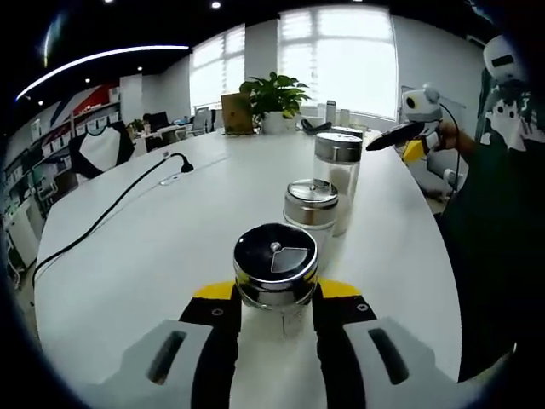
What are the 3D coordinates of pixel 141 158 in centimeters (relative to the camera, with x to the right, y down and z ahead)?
(-66.9, -21.6, 66.9)

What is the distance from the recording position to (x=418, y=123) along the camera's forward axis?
25.4 cm

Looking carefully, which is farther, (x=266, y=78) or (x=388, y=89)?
(x=266, y=78)

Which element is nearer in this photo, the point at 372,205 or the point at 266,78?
the point at 372,205

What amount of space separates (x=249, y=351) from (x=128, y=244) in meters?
0.224

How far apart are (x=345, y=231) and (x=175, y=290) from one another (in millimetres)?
217

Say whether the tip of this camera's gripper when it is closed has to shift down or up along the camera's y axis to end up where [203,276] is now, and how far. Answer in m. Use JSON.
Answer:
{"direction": "down", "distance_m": 0.027}

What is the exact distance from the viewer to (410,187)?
1.173ft

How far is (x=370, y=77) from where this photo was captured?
1.659 meters

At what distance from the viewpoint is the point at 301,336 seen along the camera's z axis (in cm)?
11.2

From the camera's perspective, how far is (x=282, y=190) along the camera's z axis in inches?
13.15

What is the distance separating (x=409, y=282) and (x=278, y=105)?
0.958 meters

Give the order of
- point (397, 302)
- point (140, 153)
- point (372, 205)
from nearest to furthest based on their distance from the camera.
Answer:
point (397, 302)
point (372, 205)
point (140, 153)

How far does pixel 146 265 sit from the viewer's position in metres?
0.164

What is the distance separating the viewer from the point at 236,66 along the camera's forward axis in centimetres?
244.8

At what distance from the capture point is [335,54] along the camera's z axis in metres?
1.697

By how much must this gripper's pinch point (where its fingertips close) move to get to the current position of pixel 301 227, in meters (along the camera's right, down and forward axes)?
(0.020, -0.032, 0.008)

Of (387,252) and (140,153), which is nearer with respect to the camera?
(387,252)

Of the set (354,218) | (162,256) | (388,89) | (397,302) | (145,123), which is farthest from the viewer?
(145,123)

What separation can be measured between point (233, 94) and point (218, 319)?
3.466 ft

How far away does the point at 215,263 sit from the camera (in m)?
0.180

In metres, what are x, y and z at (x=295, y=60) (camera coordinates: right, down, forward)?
(0.244, -2.051, 1.994)

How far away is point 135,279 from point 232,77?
3466 mm

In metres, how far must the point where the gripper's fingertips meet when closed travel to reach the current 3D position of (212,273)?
0.084

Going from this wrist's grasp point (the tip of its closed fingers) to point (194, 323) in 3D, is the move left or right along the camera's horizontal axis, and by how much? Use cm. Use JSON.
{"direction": "left", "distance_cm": 3.4}

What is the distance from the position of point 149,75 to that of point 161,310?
576.2cm

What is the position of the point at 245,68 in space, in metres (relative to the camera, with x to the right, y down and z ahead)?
(-0.543, -2.224, 2.335)
